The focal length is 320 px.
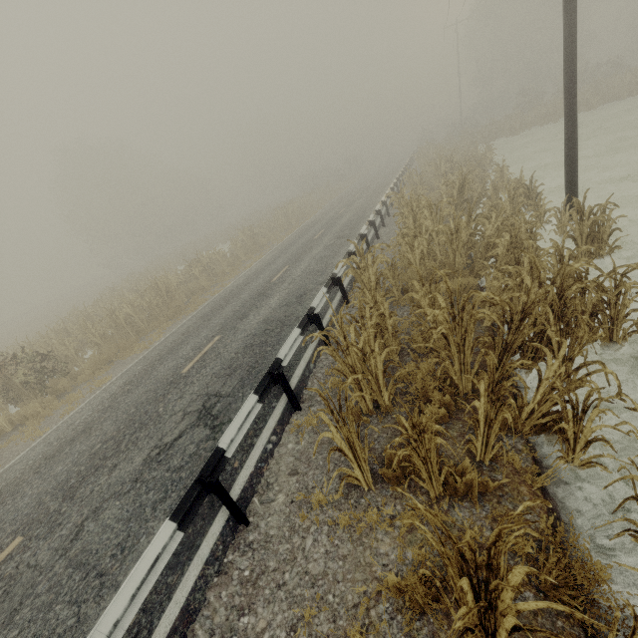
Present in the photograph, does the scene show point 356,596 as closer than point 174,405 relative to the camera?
Yes

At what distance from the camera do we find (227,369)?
25.3 ft

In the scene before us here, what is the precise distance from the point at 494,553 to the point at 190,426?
225 inches

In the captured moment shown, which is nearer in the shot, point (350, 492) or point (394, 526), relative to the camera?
point (394, 526)

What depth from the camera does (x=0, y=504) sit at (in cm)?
620

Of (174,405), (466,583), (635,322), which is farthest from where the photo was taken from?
(174,405)

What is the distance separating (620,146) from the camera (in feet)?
51.7

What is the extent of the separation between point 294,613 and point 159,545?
152 centimetres

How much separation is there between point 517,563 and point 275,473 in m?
3.05

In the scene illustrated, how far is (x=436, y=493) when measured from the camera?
3.60 meters

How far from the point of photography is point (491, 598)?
1.76 m

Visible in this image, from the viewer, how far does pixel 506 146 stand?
90.6 feet

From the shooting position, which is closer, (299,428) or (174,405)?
(299,428)

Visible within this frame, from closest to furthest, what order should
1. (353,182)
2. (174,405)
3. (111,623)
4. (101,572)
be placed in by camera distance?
(111,623)
(101,572)
(174,405)
(353,182)

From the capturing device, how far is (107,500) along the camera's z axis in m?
5.14

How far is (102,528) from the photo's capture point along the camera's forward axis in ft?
15.3

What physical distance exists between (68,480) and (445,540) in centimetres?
667

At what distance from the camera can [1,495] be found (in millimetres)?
6500

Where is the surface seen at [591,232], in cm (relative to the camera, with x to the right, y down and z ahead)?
(564, -178, 660)
